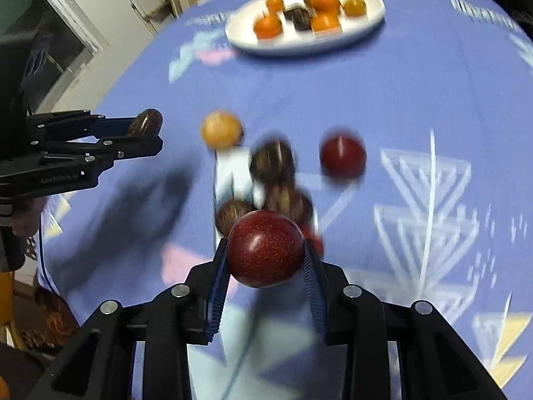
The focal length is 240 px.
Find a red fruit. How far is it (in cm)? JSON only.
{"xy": [264, 250], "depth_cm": 9.8}
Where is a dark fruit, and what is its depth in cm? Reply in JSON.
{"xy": [231, 210], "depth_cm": 19.1}
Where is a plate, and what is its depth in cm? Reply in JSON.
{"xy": [293, 42], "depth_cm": 25.2}
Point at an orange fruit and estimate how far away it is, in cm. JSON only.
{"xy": [269, 26], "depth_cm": 29.8}
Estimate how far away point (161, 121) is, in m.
0.188
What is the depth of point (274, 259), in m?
0.098
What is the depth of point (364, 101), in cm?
22.3
